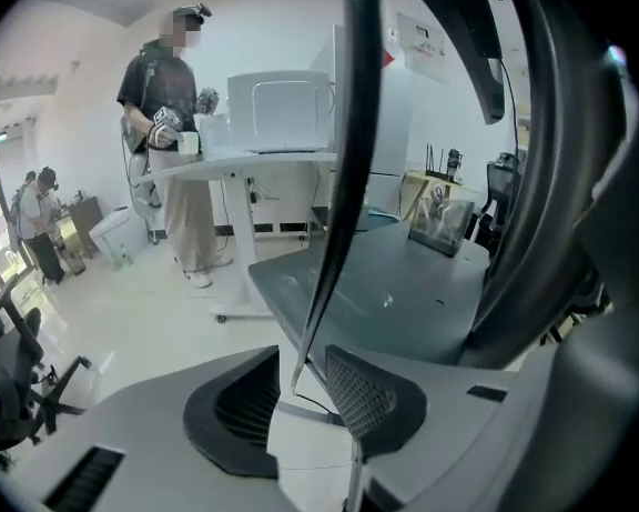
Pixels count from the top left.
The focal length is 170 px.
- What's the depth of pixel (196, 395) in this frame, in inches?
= 1.7
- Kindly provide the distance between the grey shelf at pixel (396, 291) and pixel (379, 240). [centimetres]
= 14.0
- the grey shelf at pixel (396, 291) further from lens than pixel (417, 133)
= No
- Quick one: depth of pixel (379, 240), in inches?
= 12.1
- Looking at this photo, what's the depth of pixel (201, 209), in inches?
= 36.5
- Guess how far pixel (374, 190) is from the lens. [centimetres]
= 102.3
